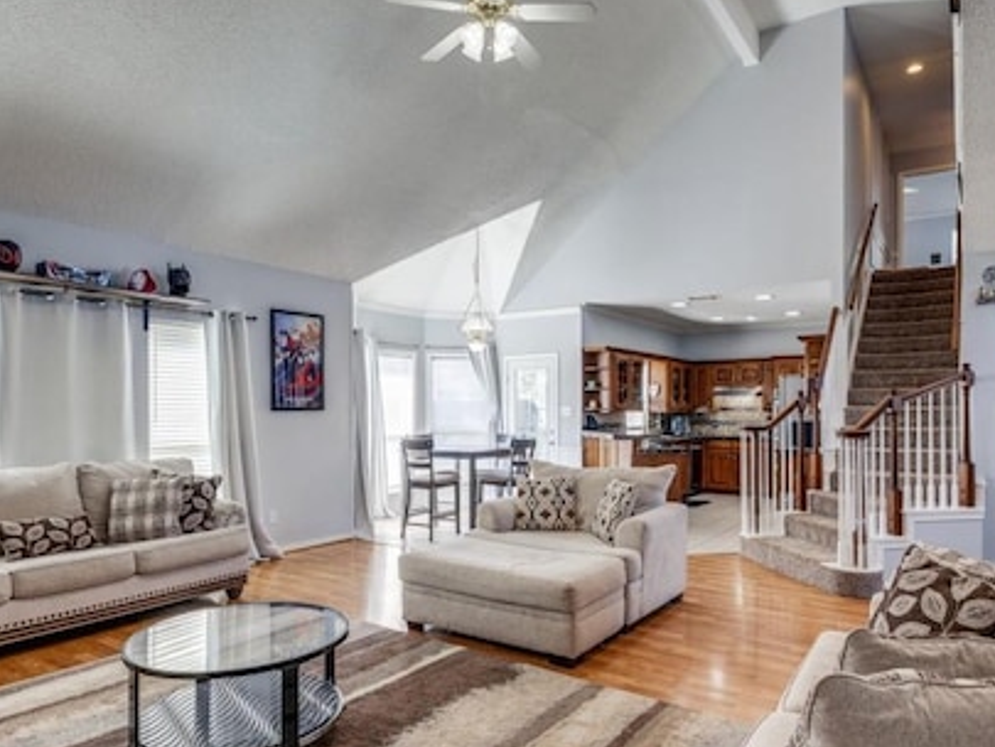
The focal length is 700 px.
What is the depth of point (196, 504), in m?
4.656
